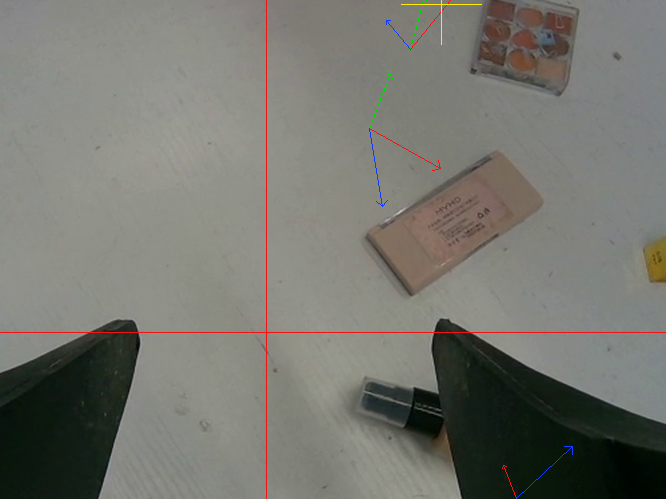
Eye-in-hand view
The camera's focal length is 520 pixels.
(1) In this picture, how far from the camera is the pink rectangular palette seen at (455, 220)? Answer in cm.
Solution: approx. 32.1cm
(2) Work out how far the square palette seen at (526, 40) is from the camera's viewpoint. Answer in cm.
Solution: approx. 38.3cm
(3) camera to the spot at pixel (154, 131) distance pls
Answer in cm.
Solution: approx. 34.2cm
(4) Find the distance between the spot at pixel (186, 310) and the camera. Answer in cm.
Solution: approx. 29.9cm
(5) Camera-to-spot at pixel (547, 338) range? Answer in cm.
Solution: approx. 30.8cm
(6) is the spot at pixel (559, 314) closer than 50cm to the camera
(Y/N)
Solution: Y
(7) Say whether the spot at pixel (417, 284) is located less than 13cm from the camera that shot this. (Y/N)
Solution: N
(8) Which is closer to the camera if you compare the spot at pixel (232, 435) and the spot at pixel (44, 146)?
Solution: the spot at pixel (232, 435)
